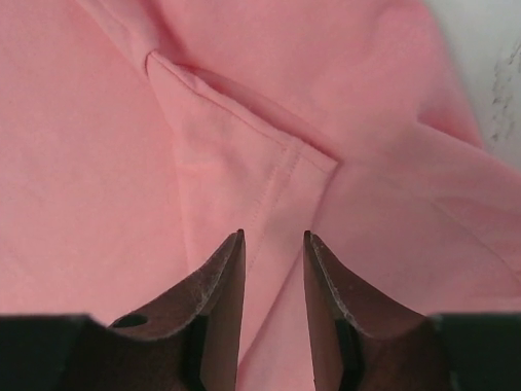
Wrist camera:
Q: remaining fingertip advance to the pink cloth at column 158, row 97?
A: The pink cloth at column 158, row 97 is 5.6 cm ahead.
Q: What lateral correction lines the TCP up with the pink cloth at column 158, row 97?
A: Roughly 4.7 cm to the left for the pink cloth at column 158, row 97.
